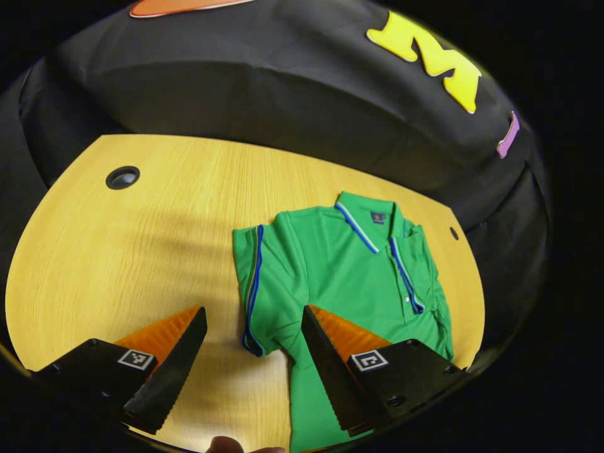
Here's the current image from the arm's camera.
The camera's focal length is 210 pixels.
[request] Along the viewing direction, how far away is the point at [323, 367]? [centimetres] A rough figure will do.
[reply] 9cm
[request] From the camera's viewpoint, is the point at [204, 90] closer in than the point at [286, 138]? Write 1 for yes and 0 for no.
[reply] 1
[request] I want the one farther from the camera, the point at [164, 127] or the point at [333, 321].
[reply] the point at [164, 127]
[request] How far is the point at [253, 209] from me, looking through this camera? [centimetres] A rough figure will do.
[reply] 25cm
[request] how far away is the point at [197, 112] from the camera in this shot
[centimetres] A rough figure will do.
[reply] 26cm
